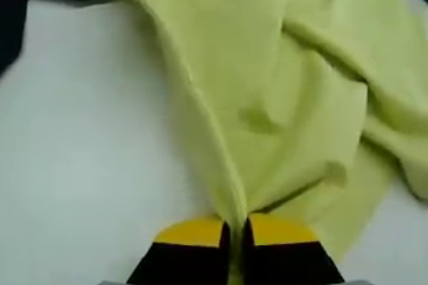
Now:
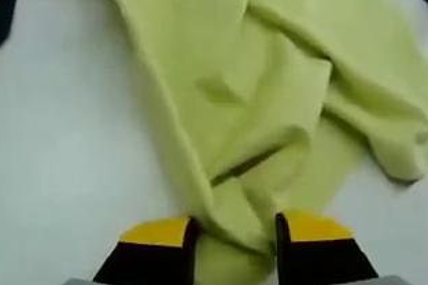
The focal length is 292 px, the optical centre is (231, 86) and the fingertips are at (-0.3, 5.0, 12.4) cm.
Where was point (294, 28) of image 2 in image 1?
[331, 48]
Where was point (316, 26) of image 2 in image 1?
[352, 46]
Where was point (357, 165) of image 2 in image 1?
[388, 187]
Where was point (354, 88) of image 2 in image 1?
[387, 109]
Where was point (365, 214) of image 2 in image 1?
[393, 237]
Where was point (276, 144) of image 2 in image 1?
[319, 176]
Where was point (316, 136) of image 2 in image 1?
[353, 164]
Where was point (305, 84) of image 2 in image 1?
[343, 109]
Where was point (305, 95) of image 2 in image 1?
[344, 122]
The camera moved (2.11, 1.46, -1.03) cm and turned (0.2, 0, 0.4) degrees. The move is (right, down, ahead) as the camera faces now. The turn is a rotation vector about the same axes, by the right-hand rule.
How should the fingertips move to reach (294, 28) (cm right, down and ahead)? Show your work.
In image 1: (331, 48)
Lens distortion: small
Corrected for the turn = (331, 48) rotated by (-0.2, 0, -0.4) degrees = (331, 48)
Parallax in x = 331 - 294 = 37 px
Pixels from centre = 331 - 231 = 100 px
Depth = (focal length * move right - pixels from centre * move ahead) / parallax = (292 * 2.11 - 100 * (-1.03)) / 37 = (616.12 - (-103)) / 37 = 719.12 / 37 = 19.4 cm
Right of the camera: about 4.3 cm
Down from the camera: about -4.0 cm
Offset = (right, down, depth) - fingertips = (4.3, -4.0, 19.4) - (-0.3, 5.0, 12.4) = (4.6, -9.0, 7.0) cm
Between the fingers? no
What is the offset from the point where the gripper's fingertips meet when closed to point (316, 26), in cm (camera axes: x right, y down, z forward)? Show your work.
In image 1: (352, 46)
Lens distortion: too large to triangulate
Estimated depth: about 20.9 cm
Right of the camera: about 6.3 cm
Down from the camera: about -4.5 cm
Offset = (right, down, depth) - fingertips = (6.3, -4.5, 20.9) - (-0.3, 5.0, 12.4) = (6.6, -9.5, 8.5) cm
Between the fingers? no
